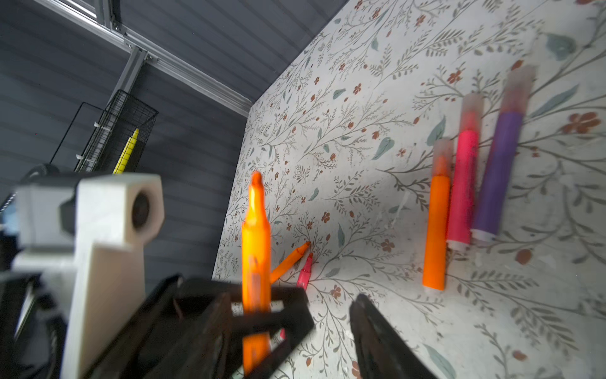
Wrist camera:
Prompt: If this photo were turned upside down, which would then appear lower in it: the outermost orange pen at 434,267 or the translucent cap at 442,146?
Response: the translucent cap

Prompt: Which of the outermost orange pen at 434,267 or the purple pen at 516,93 has the larger y coordinate if y increases upward in the image?
Response: the purple pen

Prompt: Does hugging the right side of the frame give less or more clearance from the translucent cap at 442,146 than hugging the left side?
Response: less

Prompt: Would the purple pen at 516,93 have to move leftward in the picture to reach its centre?
Response: yes

